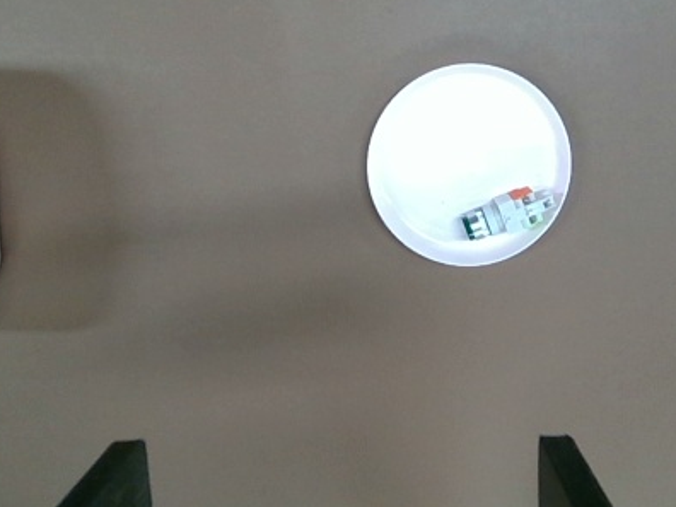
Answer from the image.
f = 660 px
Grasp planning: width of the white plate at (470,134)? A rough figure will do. about 19 cm
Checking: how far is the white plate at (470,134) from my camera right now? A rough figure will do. about 61 cm
